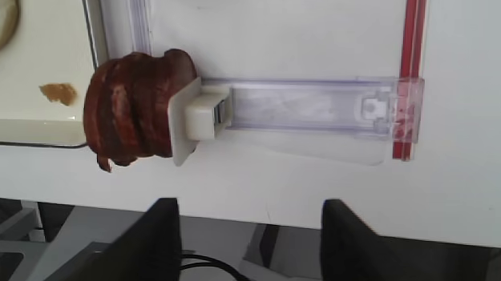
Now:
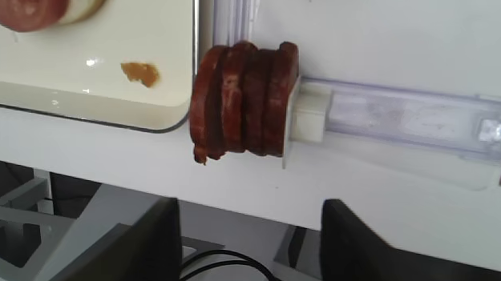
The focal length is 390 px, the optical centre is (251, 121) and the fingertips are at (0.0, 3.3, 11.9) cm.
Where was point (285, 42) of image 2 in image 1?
[171, 49]
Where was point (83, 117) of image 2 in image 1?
[9, 140]
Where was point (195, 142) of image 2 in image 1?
[96, 152]
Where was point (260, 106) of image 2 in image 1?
[149, 111]
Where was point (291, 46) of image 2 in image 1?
[176, 52]
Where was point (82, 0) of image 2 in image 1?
out of view
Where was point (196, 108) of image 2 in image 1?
[89, 120]
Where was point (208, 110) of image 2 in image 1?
[101, 120]
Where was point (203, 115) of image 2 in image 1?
[96, 125]
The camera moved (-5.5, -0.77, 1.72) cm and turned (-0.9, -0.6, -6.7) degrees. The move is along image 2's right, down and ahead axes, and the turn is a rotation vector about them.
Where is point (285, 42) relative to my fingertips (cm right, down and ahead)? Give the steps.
Same point in image 1: (171, 49)
Lens distortion: small
Without the rotation = (171, 49) rotated by (0.9, 0.6, 6.7) degrees = (184, 34)
Disparity in x = 184 − 285 = -101 px
Pixels from centre = 184 − 251 = -67 px
Depth = (focal length × move right − pixels from centre × move ahead) / disparity = (390 × (-5.5) − (-67) × 1.72) / (-101) = (-2145 − (-115.24)) / (-101) = -2029.76 / (-101) = 20.1 cm
Right of the camera = (x − centre x) × depth / focal length = (285 − 251) × 20.1 / 390 = 1.8 cm
Down from the camera = (y − centre y) × depth / focal length = (42 − 121) × 20.1 / 390 = -4.1 cm
Offset = (right, down, depth) − fingertips = (1.8, -4.1, 20.1) − (0.0, 3.3, 11.9) = (1.8, -7.4, 8.2) cm
Between the fingers? no
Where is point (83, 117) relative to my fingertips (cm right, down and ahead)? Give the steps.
Same point in image 1: (9, 140)
Lens distortion: small
Without the rotation = (9, 140) rotated by (0.9, 0.6, 6.7) degrees = (14, 106)
Disparity in x = 14 − 83 = -69 px
Pixels from centre = 14 − 251 = -237 px
Depth = (focal length × move right − pixels from centre × move ahead) / disparity = (390 × (-5.5) − (-237) × 1.72) / (-69) = (-2145 − (-407.64)) / (-69) = -1737.36 / (-69) = 25.2 cm
Right of the camera = (x − centre x) × depth / focal length = (83 − 251) × 25.2 / 390 = -10.9 cm
Down from the camera = (y − centre y) × depth / focal length = (117 − 121) × 25.2 / 390 = -0.3 cm
Offset = (right, down, depth) − fingertips = (-10.9, -0.3, 25.2) − (0.0, 3.3, 11.9) = (-10.9, -3.6, 13.3) cm
Between the fingers? no
